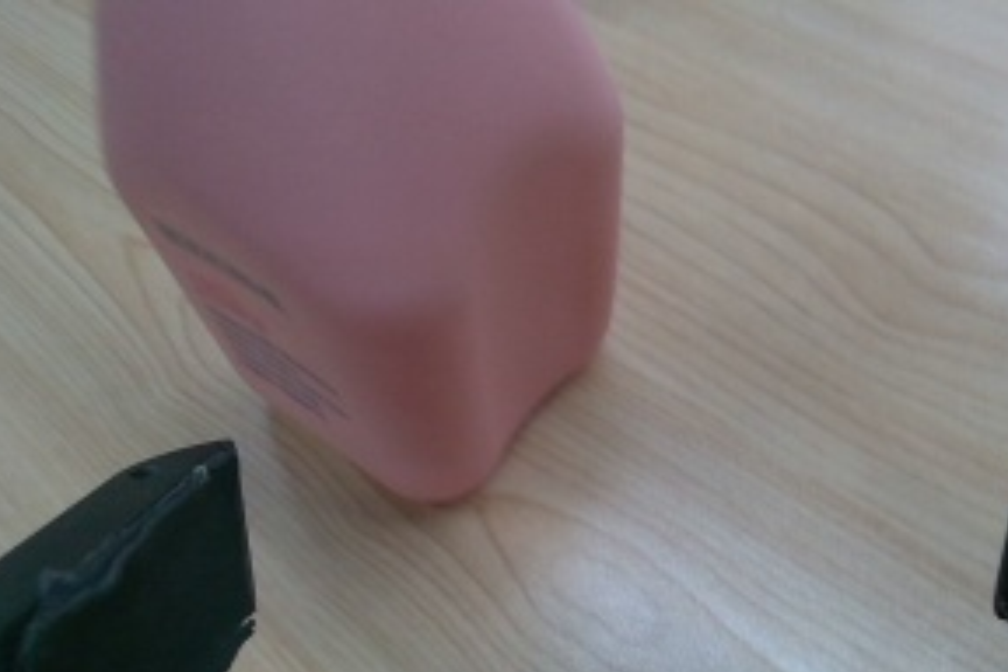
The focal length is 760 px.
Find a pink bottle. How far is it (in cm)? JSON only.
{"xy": [362, 148], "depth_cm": 9.3}
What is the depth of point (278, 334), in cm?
12.3
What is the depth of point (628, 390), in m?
0.17
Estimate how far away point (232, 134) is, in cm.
9.3
